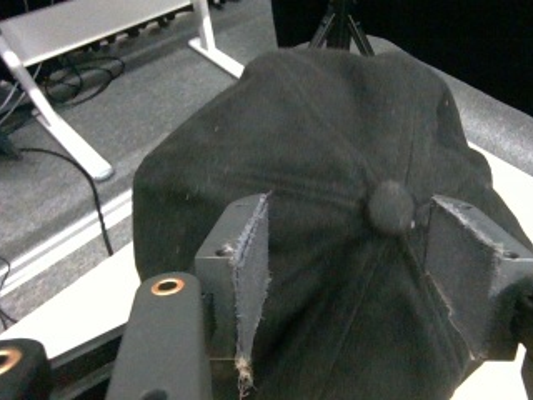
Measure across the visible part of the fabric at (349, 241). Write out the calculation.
Real size ≈ 16.6 cm
Opposite edges: (216, 98), (468, 369)
Apparent size = √((468 − 216)² + (369 − 98)²) = 370 px
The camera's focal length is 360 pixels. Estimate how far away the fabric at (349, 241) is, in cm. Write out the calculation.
Distance from the camera = focal length × real size / apparent size = 360 × 16.6 / 370 = 16.2 cm
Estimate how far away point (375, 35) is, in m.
1.668
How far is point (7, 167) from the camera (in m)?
1.303
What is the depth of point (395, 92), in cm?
15.6
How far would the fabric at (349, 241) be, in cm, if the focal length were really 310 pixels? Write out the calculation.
Distance from the camera = focal length × real size / apparent size = 310 × 16.6 / 370 = 13.9 cm
